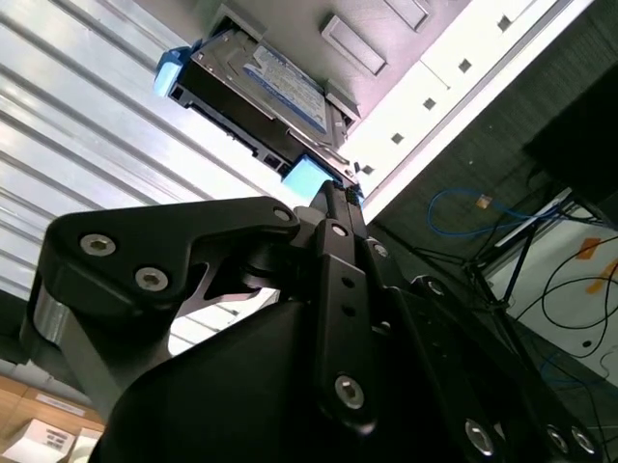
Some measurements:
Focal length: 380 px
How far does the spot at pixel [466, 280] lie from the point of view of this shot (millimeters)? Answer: Approx. 1435 mm
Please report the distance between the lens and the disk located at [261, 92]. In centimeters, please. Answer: Approx. 19.4 cm
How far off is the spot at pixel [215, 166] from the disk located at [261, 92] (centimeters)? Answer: Approx. 18.1 cm
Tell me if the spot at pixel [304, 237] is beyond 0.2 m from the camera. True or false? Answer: False
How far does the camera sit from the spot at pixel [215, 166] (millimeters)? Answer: Approx. 363 mm
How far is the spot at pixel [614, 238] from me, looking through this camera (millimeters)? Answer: Approx. 1259 mm
